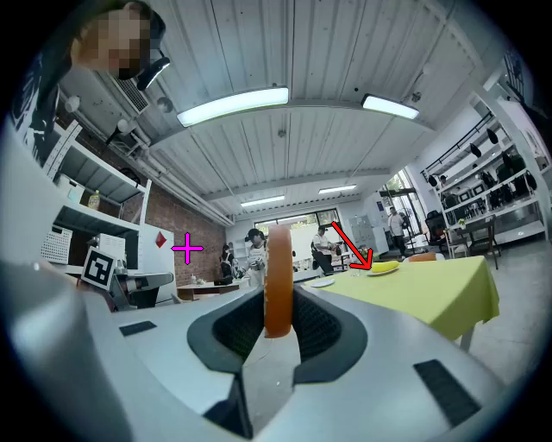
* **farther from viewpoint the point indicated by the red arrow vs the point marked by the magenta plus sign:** point marked by the magenta plus sign
